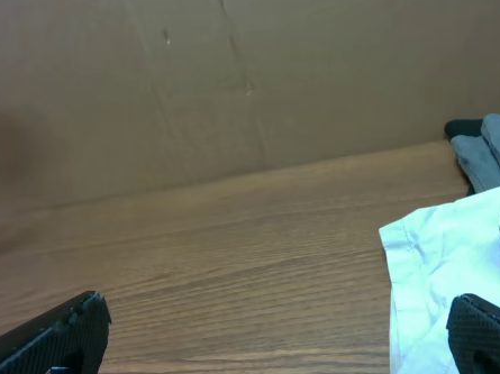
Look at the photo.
1. Along the gripper's forward direction, how far do the fingertips have left to the cloth located at (446, 257) in cm?
19.6 cm more.
2. Relative to my gripper, is the cloth located at (446, 257) on the left or the right?
That's right.
